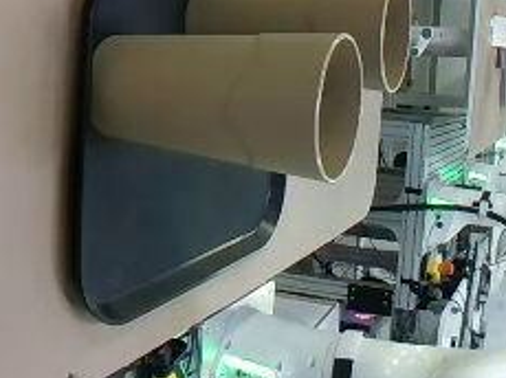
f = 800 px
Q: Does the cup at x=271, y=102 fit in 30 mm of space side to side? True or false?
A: False
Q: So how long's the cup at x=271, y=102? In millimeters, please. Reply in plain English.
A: Physically, the cup at x=271, y=102 is about 168 mm in length.
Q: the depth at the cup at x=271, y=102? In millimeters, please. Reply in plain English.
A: Seen from the camera, the cup at x=271, y=102 lies at a depth of 427 mm.
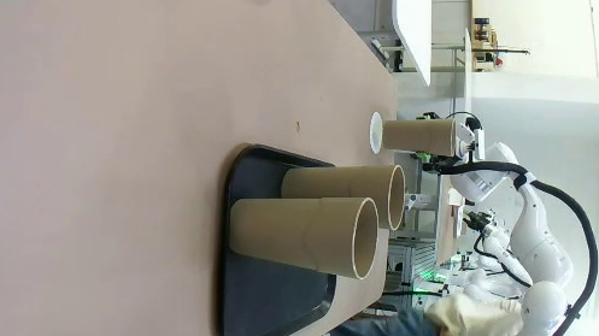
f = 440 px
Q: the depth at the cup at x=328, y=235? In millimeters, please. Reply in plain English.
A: Seen from the camera, the cup at x=328, y=235 lies at a depth of 427 mm.
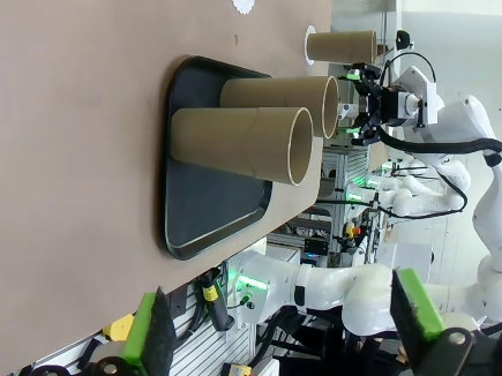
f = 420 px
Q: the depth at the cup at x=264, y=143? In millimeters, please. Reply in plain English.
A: Seen from the camera, the cup at x=264, y=143 lies at a depth of 427 mm.
